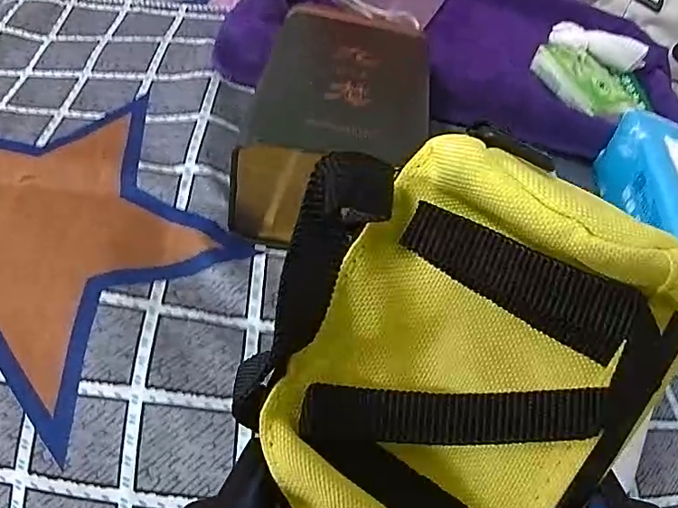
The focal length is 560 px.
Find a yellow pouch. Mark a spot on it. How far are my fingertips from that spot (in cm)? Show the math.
Where the fingertips would meet: at (420, 453), depth ~ 13.1 cm
Yellow pouch: at (498, 330), depth ~ 9.7 cm
Forward = object depth - fingertip depth = 9.7 - 13.1 = -3.4 cm
Right of the fingertips ~ 1.4 cm
Down from the fingertips ~ -3.1 cm
Total distance = sqrt(forward**2 + right**2 + down**2) = sqrt((-3.4)**2 + 1.4**2 + (-3.1)**2) = 4.8 cm
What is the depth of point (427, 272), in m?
0.099
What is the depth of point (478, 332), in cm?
9.8
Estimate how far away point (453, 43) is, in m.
0.382
